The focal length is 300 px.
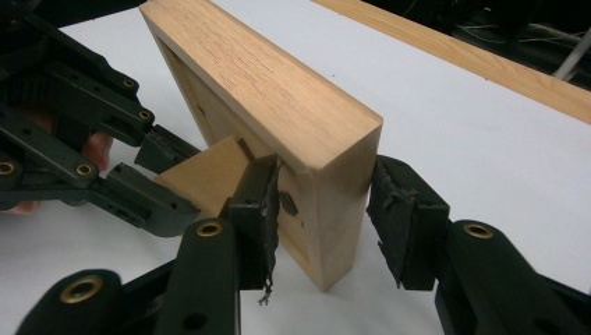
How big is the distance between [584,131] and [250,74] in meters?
0.305

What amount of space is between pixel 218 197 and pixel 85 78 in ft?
0.284

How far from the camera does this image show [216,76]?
97mm

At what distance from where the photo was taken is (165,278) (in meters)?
0.065

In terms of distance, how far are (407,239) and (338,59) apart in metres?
0.286

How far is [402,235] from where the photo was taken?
0.259 ft

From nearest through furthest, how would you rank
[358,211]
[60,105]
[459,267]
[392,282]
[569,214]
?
1. [459,267]
2. [358,211]
3. [60,105]
4. [392,282]
5. [569,214]

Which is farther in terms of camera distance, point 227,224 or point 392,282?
point 392,282

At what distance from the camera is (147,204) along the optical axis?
0.418ft

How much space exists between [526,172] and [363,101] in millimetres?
140

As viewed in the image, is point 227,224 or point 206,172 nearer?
point 227,224

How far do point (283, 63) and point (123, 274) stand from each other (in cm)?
15.6

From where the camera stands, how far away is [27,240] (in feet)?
0.620

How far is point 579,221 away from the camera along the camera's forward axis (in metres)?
0.199

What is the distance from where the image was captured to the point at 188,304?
0.161 ft

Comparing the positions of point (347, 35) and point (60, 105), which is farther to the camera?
point (347, 35)

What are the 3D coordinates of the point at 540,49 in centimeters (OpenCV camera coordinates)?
(126.6, -60.7, 155.3)

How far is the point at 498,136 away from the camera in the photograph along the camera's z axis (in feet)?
0.824

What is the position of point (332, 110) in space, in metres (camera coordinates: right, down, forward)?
(0.011, -0.016, 0.086)

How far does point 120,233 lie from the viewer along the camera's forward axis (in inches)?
7.56

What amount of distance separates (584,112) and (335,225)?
0.351 meters

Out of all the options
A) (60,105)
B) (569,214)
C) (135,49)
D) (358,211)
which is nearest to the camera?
(358,211)

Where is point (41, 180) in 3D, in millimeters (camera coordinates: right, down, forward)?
(-94, 5, 112)
